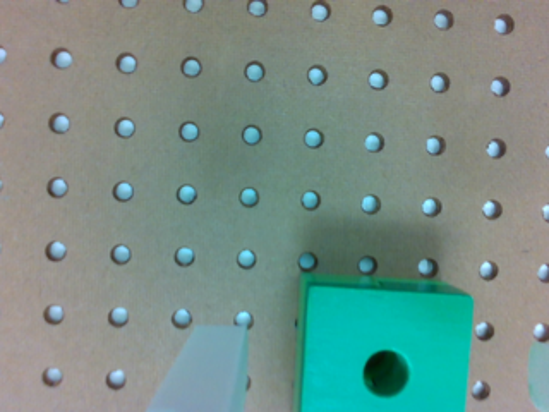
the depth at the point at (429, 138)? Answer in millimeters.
218

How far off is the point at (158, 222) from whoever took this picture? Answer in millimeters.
212

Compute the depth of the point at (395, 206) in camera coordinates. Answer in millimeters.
217

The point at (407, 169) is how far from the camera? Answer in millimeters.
217

